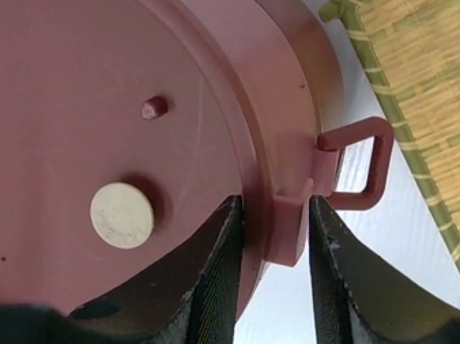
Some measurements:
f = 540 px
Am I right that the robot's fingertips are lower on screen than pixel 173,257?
no
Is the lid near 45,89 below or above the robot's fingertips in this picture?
above
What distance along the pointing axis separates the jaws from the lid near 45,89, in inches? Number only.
1.3
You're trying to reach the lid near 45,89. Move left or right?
left
